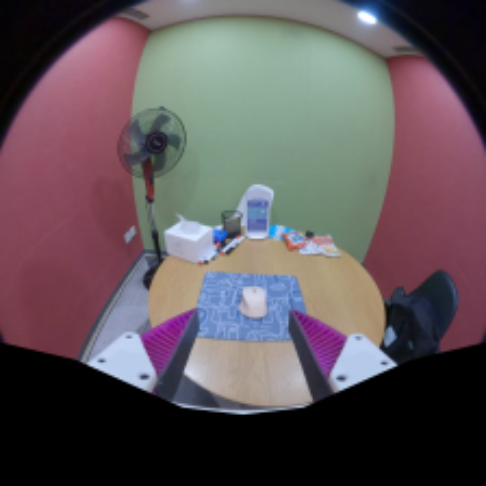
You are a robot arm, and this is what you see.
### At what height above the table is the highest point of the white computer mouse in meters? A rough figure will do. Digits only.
0.04

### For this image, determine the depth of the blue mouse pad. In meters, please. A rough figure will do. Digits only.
0.46

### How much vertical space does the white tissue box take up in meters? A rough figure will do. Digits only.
0.09

